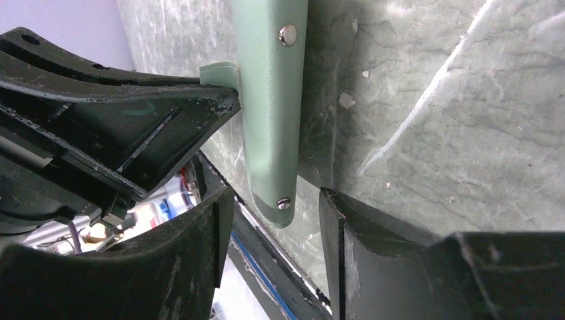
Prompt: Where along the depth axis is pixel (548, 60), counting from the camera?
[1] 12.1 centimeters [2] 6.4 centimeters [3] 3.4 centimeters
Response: 2

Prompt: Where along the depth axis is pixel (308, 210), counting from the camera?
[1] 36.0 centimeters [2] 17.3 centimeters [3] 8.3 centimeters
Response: 2

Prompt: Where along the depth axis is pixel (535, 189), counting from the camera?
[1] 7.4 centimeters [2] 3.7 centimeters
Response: 1

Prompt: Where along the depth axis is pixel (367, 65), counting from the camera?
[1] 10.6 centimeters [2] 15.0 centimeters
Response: 1

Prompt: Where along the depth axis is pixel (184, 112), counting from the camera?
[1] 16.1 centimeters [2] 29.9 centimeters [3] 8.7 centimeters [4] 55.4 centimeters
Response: 1

